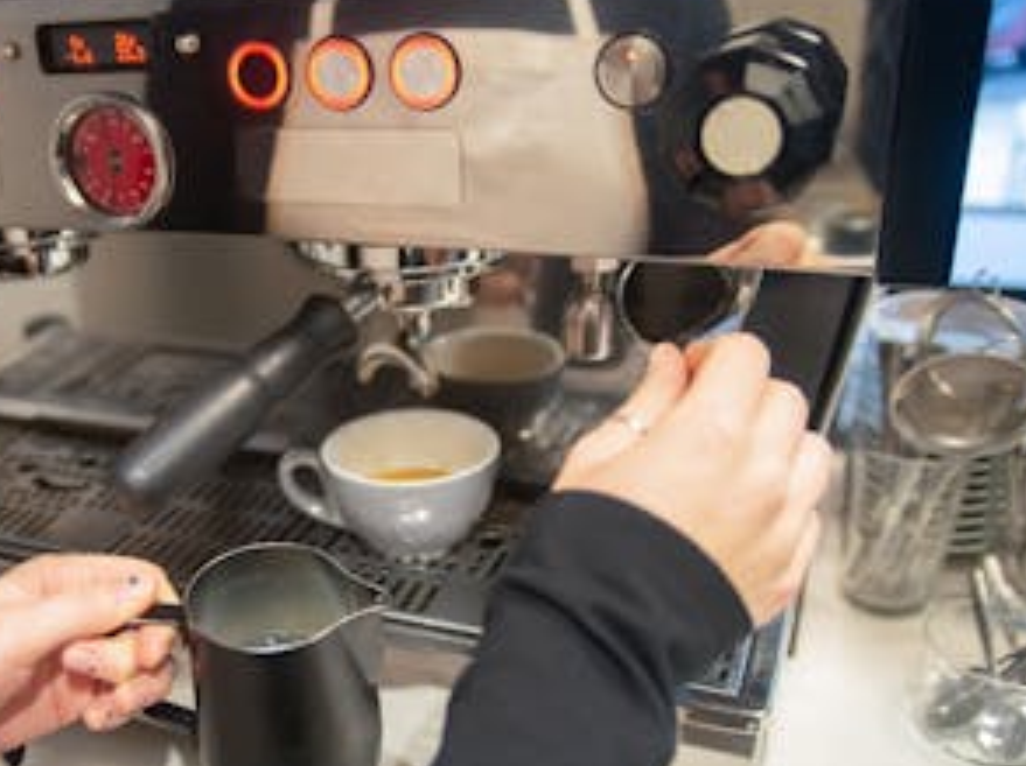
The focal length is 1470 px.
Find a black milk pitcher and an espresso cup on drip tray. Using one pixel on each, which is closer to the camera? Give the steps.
Black milk pitcher: pixel (281, 676), depth ~ 62.2 cm
Espresso cup on drip tray: pixel (397, 480), depth ~ 79.4 cm
Comparison: 62.2 < 79.4
Answer: black milk pitcher
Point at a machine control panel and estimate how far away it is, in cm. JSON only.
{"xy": [323, 110], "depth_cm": 67.4}
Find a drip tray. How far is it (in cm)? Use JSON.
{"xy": [68, 501], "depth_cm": 89.9}
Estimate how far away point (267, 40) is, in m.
0.67
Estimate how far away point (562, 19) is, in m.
0.62
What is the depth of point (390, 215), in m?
0.69
